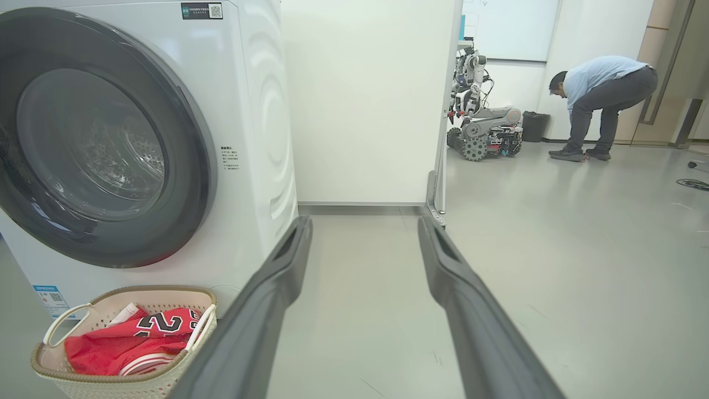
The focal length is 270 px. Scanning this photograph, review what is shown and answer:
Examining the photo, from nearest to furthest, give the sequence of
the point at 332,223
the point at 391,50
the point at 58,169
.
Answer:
the point at 58,169 → the point at 391,50 → the point at 332,223

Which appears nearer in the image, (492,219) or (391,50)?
(391,50)

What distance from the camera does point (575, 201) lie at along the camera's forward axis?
149.2 centimetres

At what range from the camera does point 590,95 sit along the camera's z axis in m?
2.098

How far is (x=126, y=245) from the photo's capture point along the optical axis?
56.5cm

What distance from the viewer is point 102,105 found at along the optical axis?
1.633 feet

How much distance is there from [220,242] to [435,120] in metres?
0.983

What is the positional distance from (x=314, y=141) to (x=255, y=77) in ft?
1.977

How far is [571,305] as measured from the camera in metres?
0.805

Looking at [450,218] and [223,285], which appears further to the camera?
[450,218]

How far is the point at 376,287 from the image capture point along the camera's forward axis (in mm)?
890

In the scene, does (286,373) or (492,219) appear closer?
(286,373)

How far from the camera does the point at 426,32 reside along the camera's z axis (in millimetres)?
1037

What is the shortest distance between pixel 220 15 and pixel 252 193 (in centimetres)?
31.4

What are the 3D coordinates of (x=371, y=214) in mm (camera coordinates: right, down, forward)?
(87, -43, 1399)

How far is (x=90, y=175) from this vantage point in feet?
1.888

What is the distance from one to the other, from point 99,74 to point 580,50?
3960mm

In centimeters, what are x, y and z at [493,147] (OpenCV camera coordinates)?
(129.1, -70.3, 251.0)

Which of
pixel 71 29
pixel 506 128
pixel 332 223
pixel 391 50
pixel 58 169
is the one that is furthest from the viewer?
pixel 506 128

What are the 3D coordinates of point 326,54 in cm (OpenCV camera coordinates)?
(-10.8, -65.5, 104.6)

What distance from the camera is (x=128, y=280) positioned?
642 mm

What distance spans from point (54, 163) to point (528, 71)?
3.861 metres

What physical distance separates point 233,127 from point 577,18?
381.4 centimetres
